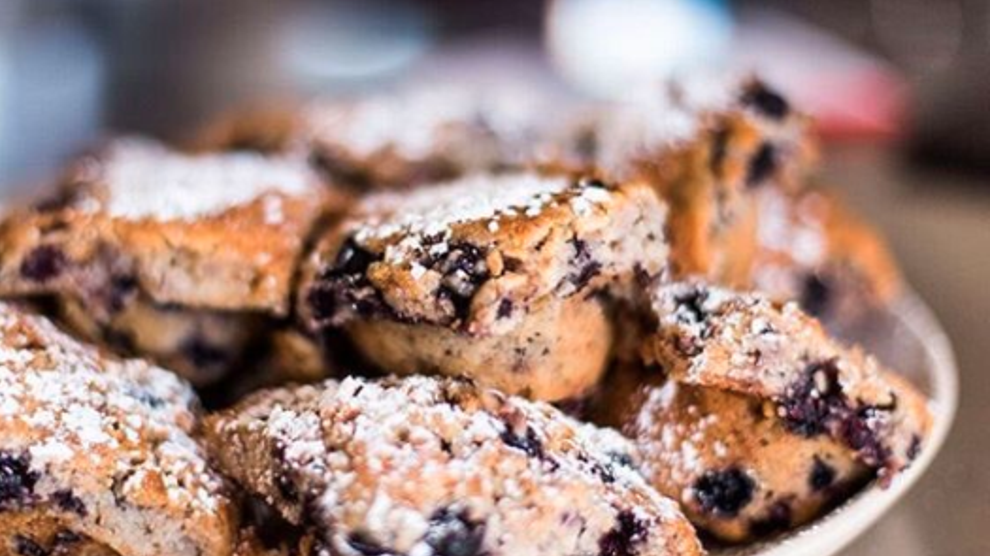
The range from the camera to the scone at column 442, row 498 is 15.6 inches.
